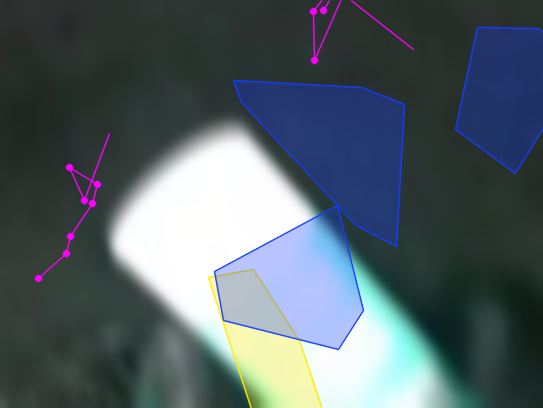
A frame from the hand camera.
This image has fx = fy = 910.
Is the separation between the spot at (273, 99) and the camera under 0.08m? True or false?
False.
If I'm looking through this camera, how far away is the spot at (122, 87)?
Seen from the camera, the spot at (122, 87) lies at a depth of 0.11m.
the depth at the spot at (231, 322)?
Looking through the camera, the spot at (231, 322) is about 0.12m away.
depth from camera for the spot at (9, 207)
The depth of the spot at (9, 207) is 0.12m.
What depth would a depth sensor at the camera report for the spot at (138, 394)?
The z-distance from the camera to the spot at (138, 394) is 0.11m.
